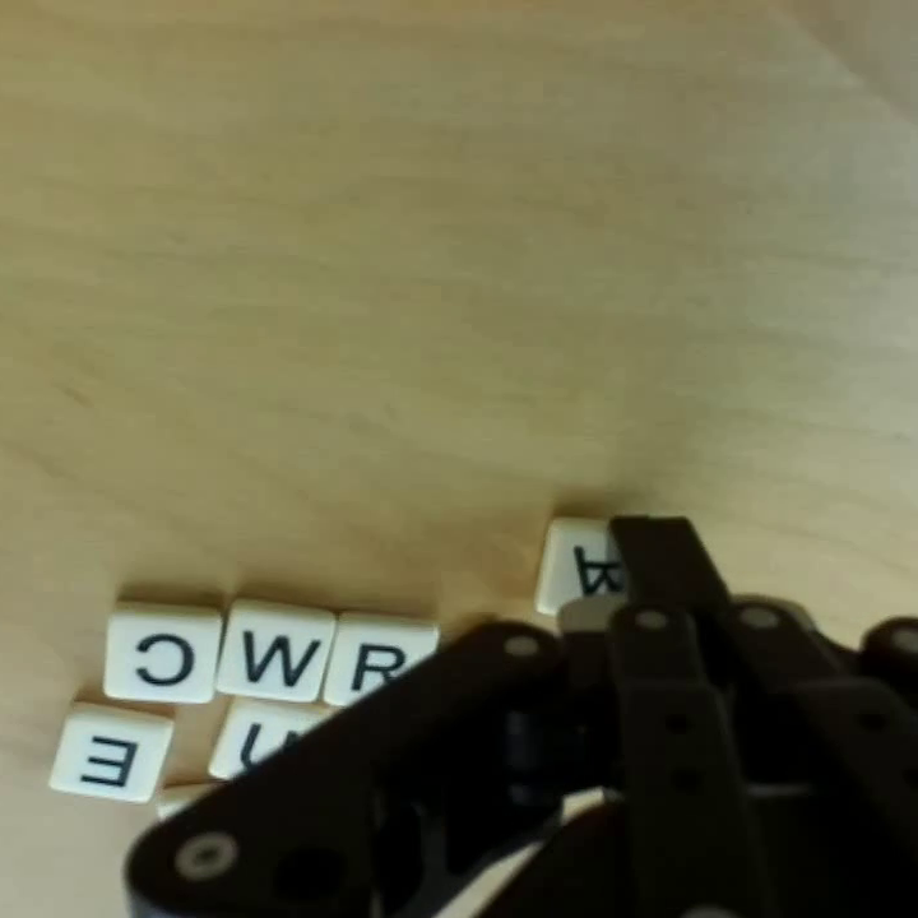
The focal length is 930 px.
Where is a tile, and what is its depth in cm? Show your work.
Pixel: (116, 741)
Opposite edges: (58, 744), (164, 763)
Span in the image = sqrt((164 - 58)^2 + (763 - 744)^2) = 108 px
Real span ≈ 1.9 cm
Depth = focal length * real span / span in the image = 930 * 1.9 / 108 = 16.4 cm
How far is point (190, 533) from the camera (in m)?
0.16
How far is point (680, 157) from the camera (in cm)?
14.5
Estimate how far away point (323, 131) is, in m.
0.13
